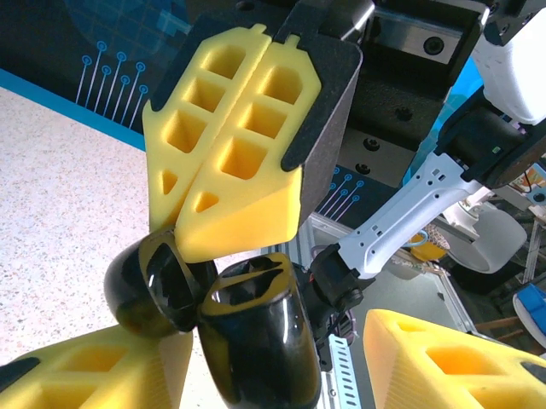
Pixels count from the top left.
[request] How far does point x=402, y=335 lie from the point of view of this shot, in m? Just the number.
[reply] 0.073
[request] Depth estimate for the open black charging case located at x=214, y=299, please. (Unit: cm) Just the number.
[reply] 7.7
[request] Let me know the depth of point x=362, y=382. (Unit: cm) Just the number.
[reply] 52.6
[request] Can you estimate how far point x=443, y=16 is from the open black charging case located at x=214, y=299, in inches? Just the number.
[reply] 4.1
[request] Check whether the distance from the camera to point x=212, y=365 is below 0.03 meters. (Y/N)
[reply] N
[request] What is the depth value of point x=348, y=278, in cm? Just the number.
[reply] 47.8
